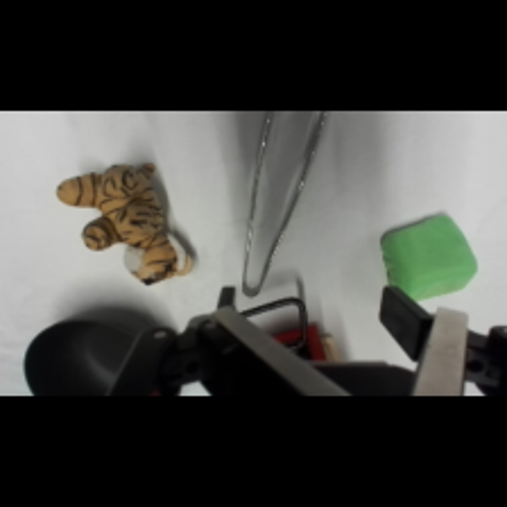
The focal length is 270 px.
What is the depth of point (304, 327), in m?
0.299
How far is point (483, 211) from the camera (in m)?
0.300
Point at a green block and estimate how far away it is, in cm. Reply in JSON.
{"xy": [431, 256], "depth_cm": 26.9}
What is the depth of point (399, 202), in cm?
30.0
